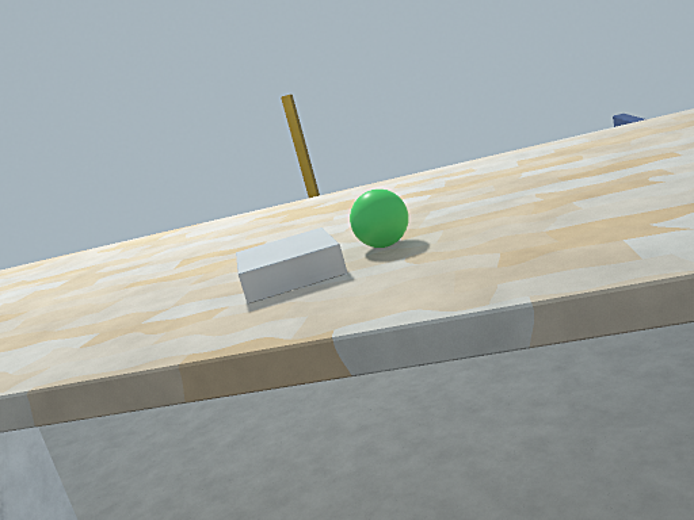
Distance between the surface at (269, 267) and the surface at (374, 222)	10.9 centimeters
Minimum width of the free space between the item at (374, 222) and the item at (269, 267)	2.2 centimeters
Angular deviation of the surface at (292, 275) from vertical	0°
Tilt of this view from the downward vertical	76°
